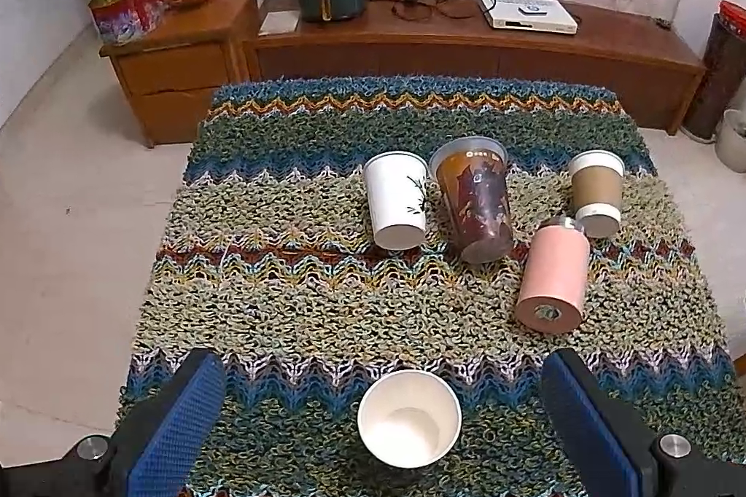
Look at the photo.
The fruit bowl located at (184, 0) needs to end up where the printed plastic cup located at (395, 178) is; how far left/right, up/down and forward/back should it go by the camera's axes?
Answer:
0.670 m to the right, then 0.725 m down, then 0.806 m back
Is the printed plastic cup located at (395, 178) too big across to fit between gripper fingers set to 0.14 m? Return a boolean.
Answer:
False
